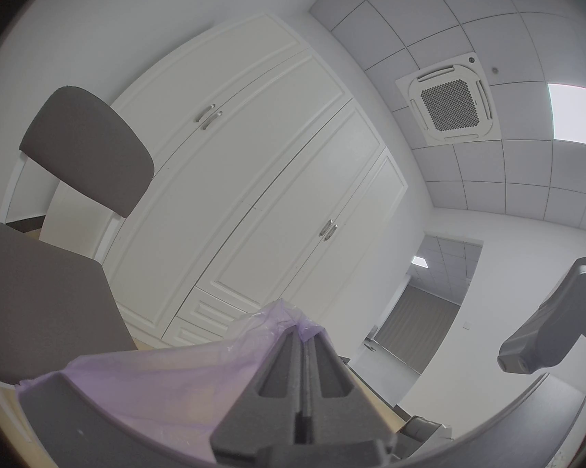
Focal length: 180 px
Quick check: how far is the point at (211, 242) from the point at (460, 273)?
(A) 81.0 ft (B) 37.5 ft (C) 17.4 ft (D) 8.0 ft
C
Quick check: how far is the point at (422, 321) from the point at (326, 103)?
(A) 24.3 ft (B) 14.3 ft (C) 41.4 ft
A
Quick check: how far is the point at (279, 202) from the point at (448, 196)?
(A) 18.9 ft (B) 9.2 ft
B
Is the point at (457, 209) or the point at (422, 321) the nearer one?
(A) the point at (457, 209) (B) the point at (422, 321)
A
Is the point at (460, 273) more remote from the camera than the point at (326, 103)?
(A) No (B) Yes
B
